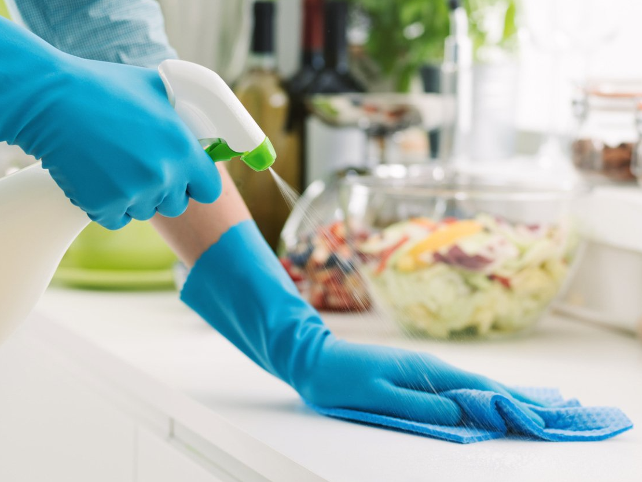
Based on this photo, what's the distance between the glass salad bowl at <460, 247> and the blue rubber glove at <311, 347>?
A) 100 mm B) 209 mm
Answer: B
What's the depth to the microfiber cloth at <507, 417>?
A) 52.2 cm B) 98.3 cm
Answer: B
